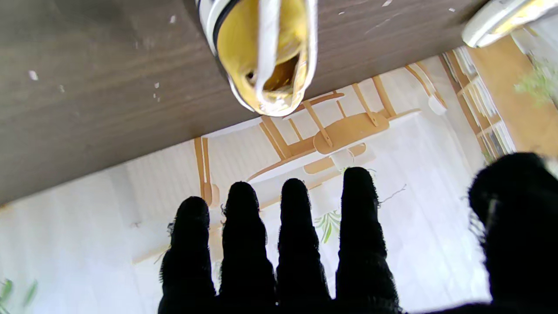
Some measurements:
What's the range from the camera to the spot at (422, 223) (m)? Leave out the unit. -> 0.505
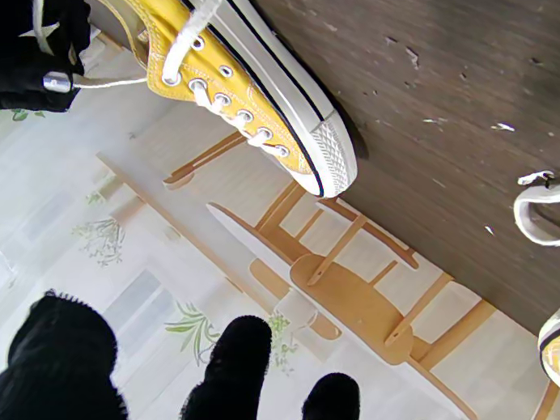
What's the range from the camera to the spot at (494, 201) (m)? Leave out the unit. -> 0.246
